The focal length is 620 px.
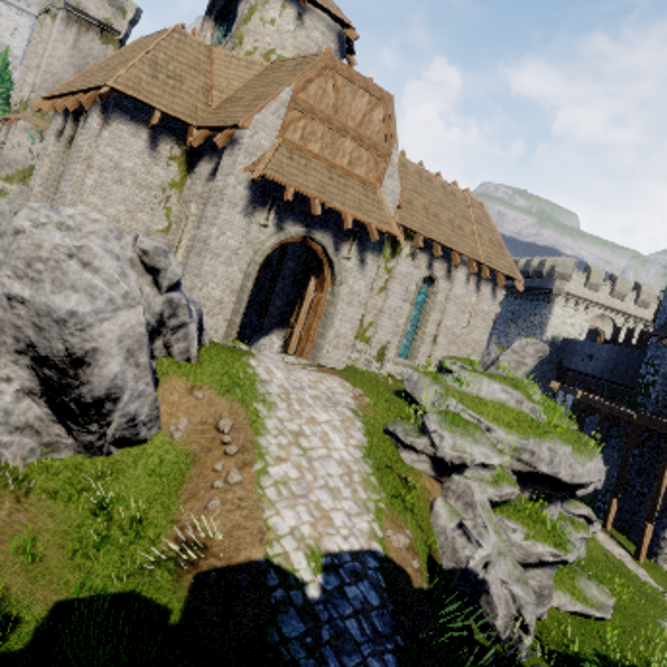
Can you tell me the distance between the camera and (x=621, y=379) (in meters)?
45.9

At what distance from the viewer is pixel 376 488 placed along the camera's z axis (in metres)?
14.0

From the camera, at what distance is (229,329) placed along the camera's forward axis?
1770 centimetres

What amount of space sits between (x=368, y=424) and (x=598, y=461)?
9150 mm

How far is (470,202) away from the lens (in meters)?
30.1

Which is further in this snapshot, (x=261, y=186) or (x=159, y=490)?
(x=261, y=186)

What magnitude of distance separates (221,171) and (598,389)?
1616 inches

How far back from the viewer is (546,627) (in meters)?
16.6

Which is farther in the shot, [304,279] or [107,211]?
[304,279]

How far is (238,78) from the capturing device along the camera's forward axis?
19446mm

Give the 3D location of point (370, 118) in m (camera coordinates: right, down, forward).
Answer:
(1.14, -6.96, 19.33)

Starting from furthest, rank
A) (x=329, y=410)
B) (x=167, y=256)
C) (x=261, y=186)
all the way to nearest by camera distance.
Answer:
1. (x=261, y=186)
2. (x=329, y=410)
3. (x=167, y=256)

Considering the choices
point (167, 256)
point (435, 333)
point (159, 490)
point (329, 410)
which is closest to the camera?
point (159, 490)

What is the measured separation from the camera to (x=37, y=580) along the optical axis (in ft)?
34.5

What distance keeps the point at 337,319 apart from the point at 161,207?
672 cm

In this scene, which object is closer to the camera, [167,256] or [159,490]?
[159,490]

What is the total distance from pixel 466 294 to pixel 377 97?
497 inches

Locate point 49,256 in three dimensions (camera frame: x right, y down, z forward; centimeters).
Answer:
(-551, -152, 1144)

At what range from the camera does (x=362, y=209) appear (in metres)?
19.2

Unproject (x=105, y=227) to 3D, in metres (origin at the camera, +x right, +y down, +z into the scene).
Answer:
(-5.17, -2.44, 13.38)

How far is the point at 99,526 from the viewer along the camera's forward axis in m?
12.1

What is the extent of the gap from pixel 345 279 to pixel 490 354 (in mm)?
11284

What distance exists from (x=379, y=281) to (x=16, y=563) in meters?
17.7
